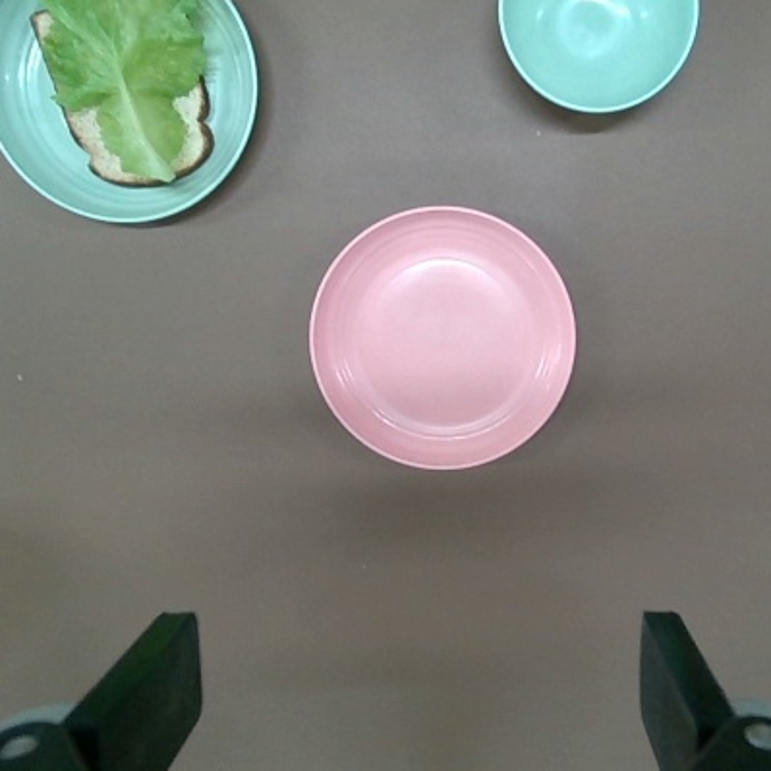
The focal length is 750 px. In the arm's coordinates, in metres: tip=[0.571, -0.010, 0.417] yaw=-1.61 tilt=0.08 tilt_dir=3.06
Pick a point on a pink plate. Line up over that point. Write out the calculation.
Pink plate: pixel (445, 323)
Going straight down, the gripper lands at: (458, 336)
Gap right in the image ≈ -0.010 m
Gap up in the image ≈ 0.011 m
Image right, in the arm's axes = (cos(yaw), sin(yaw)) = (cos(-1.61), sin(-1.61)) = (-0.039, -0.999)
Image up, in the arm's axes = (-sin(yaw), cos(yaw)) = (0.999, -0.039)
Move = gap right * image right + gap up * image up = -0.010 * (-0.039, -0.999) + 0.011 * (0.999, -0.039) = (0.011, 0.010) m
Target = tip + move = (0.571, -0.010) + (0.011, 0.010) = (0.582, 0.000) m
Distance to move = sqrt(0.011^2 + 0.010^2) = 0.015 m
Lined up before the move (within 0.02 m)? 0.015 < 0.02, so yes
